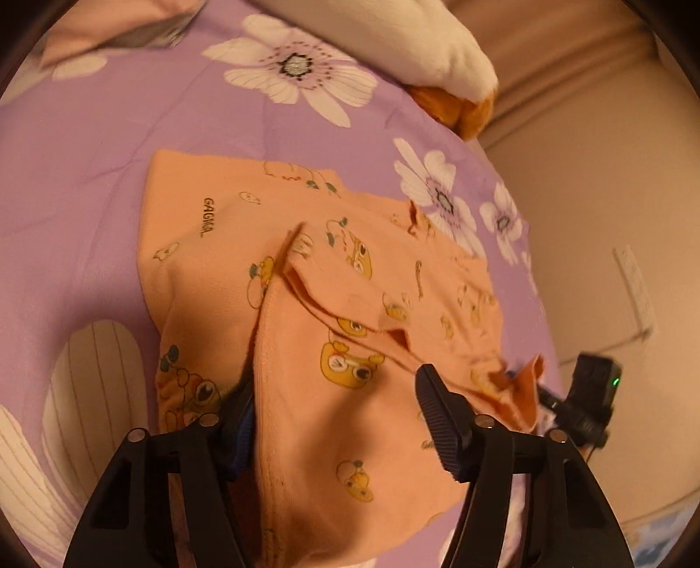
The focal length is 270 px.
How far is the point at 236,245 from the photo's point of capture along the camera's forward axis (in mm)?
112

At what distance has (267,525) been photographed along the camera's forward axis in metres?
0.069

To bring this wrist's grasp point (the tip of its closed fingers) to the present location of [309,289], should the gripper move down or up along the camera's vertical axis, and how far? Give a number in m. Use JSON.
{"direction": "up", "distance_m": 0.040}

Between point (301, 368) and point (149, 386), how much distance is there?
0.069 m

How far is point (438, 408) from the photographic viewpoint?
87 mm

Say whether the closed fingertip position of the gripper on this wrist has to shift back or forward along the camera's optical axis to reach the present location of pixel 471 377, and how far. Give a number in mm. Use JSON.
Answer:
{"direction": "forward", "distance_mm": 83}

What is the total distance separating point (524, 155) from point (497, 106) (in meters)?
0.304

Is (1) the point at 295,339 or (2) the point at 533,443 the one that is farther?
(1) the point at 295,339

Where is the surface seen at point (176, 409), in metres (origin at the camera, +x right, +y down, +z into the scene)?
(-0.065, 0.041, 0.082)

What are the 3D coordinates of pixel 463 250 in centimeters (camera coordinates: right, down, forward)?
(14.4, -6.3, 31.5)

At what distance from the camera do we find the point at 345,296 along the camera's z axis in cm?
14.7

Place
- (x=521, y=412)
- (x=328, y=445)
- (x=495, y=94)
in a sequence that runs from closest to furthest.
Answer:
1. (x=328, y=445)
2. (x=521, y=412)
3. (x=495, y=94)

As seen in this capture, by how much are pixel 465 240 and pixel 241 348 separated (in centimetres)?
37.2

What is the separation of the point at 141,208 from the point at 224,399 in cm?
10.5

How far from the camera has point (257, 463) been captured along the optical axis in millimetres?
77

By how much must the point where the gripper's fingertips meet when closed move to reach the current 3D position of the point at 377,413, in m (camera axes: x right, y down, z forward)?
(0.016, 0.026, 0.006)

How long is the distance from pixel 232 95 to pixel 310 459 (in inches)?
10.98

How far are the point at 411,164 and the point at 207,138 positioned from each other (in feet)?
0.998

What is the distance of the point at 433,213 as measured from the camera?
1.097 feet

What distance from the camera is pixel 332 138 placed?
0.815 ft

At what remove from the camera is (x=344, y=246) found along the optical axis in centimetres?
17.6

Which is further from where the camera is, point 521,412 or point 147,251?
point 521,412

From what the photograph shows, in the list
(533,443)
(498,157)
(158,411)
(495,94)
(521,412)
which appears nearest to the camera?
(533,443)

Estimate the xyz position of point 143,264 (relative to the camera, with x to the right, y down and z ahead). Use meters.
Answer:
(-0.090, -0.016, 0.094)

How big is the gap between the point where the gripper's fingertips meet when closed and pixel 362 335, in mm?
25

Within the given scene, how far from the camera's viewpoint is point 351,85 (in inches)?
11.76

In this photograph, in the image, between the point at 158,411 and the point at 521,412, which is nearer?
the point at 158,411
